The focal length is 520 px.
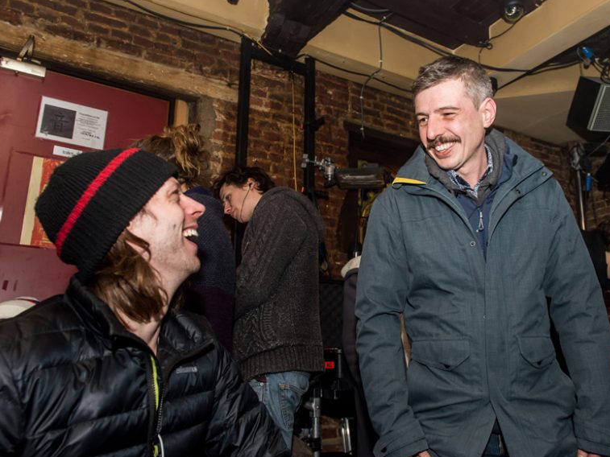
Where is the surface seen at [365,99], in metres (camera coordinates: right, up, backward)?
(0.60, 1.28, -5.09)

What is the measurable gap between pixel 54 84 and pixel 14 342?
126 inches

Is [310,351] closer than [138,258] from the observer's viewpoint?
No

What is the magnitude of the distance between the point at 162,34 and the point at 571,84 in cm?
404

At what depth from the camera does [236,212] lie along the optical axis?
309 centimetres

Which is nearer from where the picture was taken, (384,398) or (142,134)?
(384,398)

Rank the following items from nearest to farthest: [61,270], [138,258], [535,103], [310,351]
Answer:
[138,258] < [310,351] < [61,270] < [535,103]

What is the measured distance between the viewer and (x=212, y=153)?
4.11 m

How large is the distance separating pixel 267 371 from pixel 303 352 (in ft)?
0.63

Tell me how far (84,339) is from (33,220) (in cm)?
268

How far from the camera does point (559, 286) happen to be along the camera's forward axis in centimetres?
170

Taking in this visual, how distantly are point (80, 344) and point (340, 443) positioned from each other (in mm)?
3422

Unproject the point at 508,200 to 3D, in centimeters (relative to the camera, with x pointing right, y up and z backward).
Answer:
(67, 9, -168)

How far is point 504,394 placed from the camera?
151 cm

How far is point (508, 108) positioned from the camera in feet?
18.3

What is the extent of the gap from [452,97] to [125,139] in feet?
9.29

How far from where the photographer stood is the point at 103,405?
1158 millimetres

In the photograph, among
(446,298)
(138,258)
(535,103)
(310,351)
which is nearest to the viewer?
(138,258)

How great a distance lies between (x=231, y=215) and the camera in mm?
3160

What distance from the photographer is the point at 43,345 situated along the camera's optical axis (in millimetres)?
1119

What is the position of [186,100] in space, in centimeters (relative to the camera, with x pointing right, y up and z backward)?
(-97, 105, -427)

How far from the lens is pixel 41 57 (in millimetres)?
3639

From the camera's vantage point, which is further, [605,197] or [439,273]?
[605,197]
